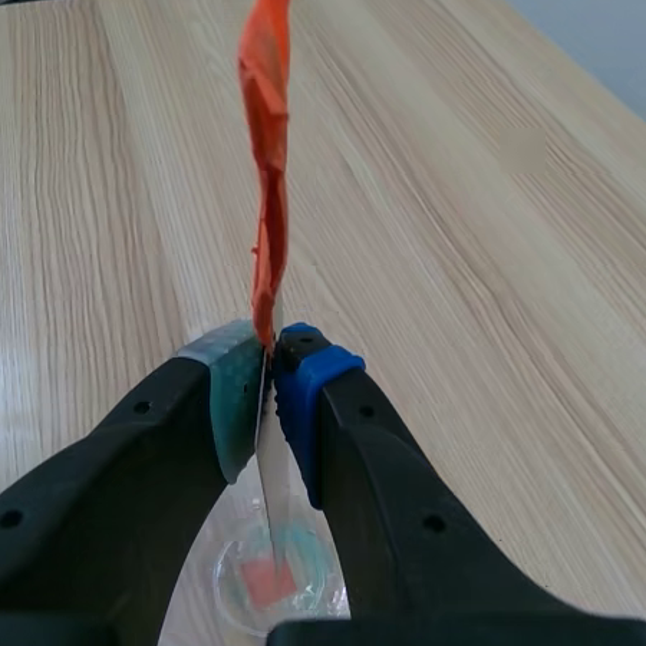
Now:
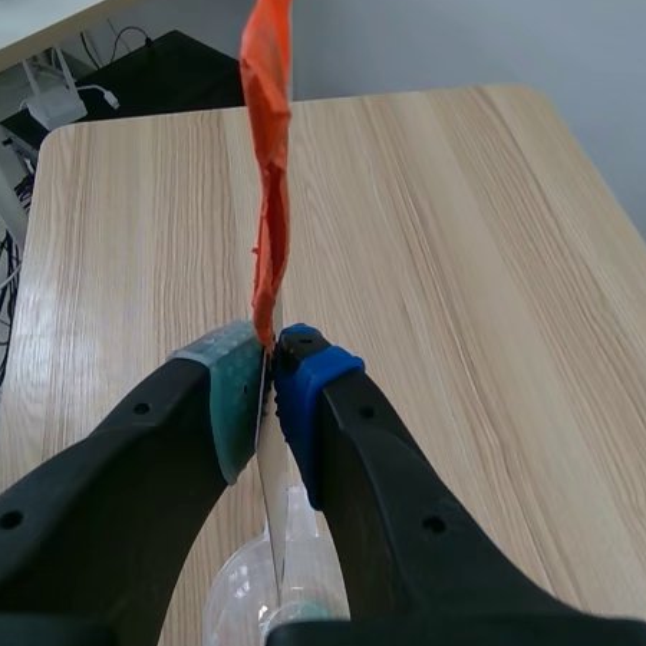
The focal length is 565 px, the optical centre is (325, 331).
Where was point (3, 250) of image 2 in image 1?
out of view
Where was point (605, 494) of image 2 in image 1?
[629, 335]
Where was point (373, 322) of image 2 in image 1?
[312, 185]
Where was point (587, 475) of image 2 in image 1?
[604, 318]
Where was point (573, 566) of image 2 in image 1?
[613, 420]
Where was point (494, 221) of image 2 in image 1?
[435, 78]
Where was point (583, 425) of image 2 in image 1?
[585, 266]
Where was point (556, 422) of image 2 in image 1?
[553, 266]
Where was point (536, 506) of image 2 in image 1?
[551, 358]
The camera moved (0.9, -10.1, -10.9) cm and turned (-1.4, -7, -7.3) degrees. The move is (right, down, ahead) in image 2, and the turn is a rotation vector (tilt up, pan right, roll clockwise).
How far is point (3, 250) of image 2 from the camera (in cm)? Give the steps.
Match in image 1: out of view, so can't triangulate
Estimated depth ≈ 159.5 cm
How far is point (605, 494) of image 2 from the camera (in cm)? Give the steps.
Match in image 1: (629, 335)
Lens distortion: small
Without the rotation = (629, 335) rotated by (1.4, 7, 7.3) degrees = (722, 367)
Parallax in y = 367 − 494 = -127 px
Pixels from centre = 367 − 331 = 36 px
Depth = (focal length × move down − pixels from centre × move ahead) ÷ parallax = (565 × (-10.1) − 36 × (-10.9)) ÷ (-127) = (-5706.5 − (-392.4)) ÷ (-127) = -5314.1 ÷ (-127) = 41.8 cm
